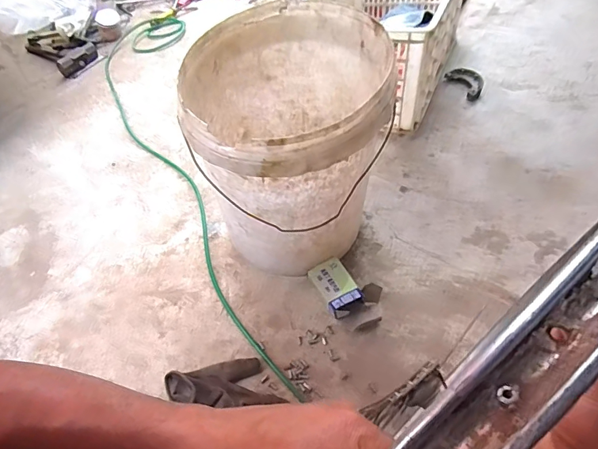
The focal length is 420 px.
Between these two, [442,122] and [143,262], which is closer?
[143,262]

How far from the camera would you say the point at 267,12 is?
719mm

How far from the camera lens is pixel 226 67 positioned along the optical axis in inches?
28.41

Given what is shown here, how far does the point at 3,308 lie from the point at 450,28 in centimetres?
117.4

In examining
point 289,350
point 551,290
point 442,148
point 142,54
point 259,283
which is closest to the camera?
point 551,290

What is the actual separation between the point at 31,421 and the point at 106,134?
1.018m

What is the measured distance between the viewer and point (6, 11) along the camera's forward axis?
4.849ft

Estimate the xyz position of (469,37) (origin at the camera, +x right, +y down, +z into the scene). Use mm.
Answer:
(424, -474, 1214)

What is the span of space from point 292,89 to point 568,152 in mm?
563

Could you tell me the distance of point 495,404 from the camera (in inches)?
8.40

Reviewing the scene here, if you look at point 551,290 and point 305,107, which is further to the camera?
point 305,107

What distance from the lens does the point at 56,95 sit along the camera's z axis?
1.320 m

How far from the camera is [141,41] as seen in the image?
1484 mm

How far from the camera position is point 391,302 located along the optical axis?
771 mm

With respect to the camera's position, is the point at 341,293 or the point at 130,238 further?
the point at 130,238

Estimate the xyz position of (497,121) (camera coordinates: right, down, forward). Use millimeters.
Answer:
(421, -217, 1023)

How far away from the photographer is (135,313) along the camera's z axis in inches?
29.95

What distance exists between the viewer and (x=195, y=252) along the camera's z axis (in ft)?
2.781

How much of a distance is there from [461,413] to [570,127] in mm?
946

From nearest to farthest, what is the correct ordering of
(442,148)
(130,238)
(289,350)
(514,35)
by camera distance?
1. (289,350)
2. (130,238)
3. (442,148)
4. (514,35)

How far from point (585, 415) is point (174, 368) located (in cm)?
58.9

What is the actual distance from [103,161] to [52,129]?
274mm

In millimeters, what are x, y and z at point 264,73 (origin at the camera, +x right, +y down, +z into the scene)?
(-66, -264, 772)
